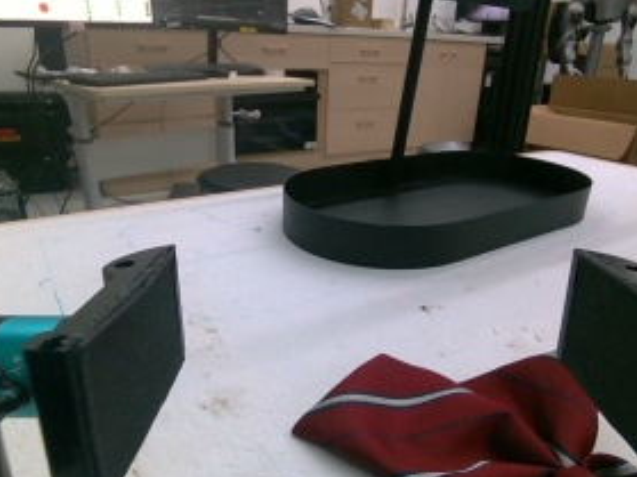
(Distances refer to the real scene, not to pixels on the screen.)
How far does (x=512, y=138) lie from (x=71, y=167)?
217.0 cm

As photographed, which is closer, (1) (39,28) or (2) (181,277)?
(2) (181,277)

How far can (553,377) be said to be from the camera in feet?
0.618

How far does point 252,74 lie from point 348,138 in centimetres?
128.0

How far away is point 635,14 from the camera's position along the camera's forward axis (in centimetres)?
356.0

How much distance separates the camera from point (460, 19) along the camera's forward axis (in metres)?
3.283

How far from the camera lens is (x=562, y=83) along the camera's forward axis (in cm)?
240.0

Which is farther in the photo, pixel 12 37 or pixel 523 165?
pixel 12 37

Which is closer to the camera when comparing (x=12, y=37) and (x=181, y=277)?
(x=181, y=277)

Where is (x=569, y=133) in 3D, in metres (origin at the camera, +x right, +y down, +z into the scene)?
(1.079, -0.450, 2.123)

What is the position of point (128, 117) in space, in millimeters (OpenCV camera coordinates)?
(-900, -574, 2372)

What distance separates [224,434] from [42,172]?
2.770 metres

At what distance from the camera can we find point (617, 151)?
1.973 metres

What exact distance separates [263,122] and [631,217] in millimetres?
2576

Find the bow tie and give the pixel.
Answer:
(478, 446)

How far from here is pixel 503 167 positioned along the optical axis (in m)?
0.528

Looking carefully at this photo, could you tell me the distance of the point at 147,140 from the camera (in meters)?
1.926

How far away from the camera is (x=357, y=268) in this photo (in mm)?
325
